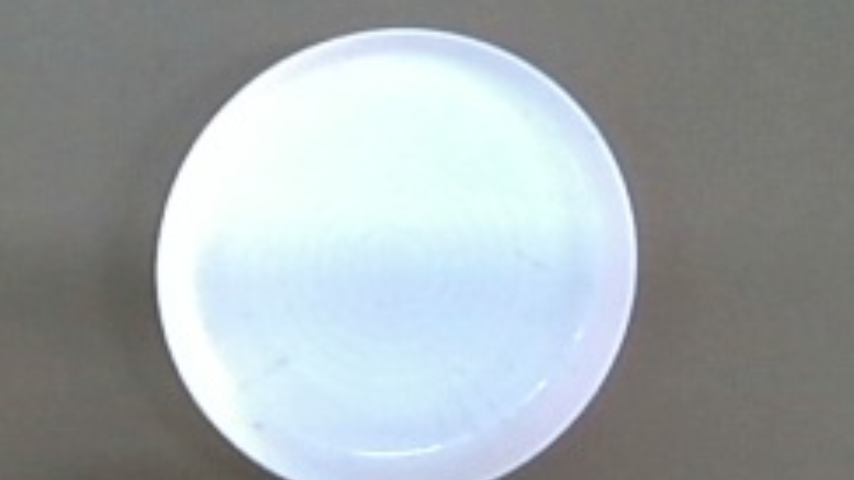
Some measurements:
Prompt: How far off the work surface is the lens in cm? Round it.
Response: 53 cm

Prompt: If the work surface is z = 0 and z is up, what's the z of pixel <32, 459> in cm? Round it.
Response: 0 cm

